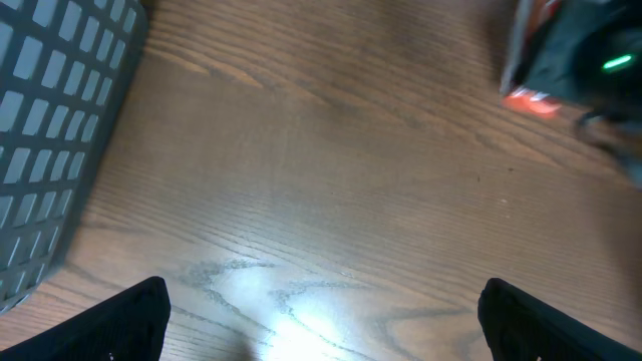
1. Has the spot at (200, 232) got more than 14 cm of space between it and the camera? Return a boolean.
True
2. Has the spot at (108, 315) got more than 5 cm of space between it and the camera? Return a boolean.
True
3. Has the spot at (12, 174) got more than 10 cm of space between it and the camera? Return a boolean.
True
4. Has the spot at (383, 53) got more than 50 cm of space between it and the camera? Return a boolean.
False
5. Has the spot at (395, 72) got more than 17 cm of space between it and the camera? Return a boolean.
True
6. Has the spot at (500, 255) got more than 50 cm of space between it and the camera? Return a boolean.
False
